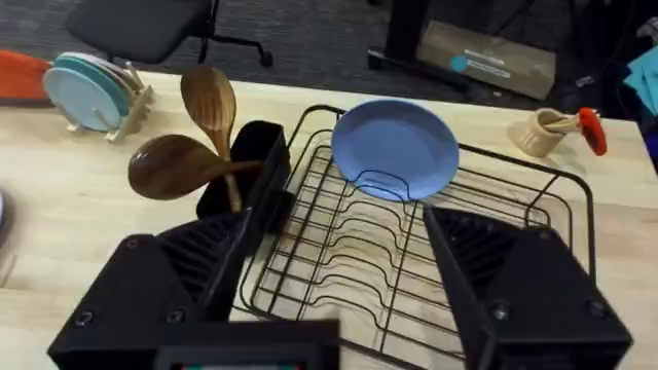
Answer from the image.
**Question:** Where in the image can you see a black holder? (Use "N/A" if it's out of view.)
**Answer:** (261, 142)

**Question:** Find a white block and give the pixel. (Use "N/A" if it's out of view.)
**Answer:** N/A

**Question:** please estimate depth for the spot at (453, 165)
Answer in inches.
**Answer:** About 19.8 inches.

**Question:** Straight-line distance, the spot at (547, 135) to the spot at (473, 116) in inches?
**Answer:** roughly 5.0 inches

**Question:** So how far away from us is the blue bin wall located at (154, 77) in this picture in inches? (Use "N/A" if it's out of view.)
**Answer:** N/A

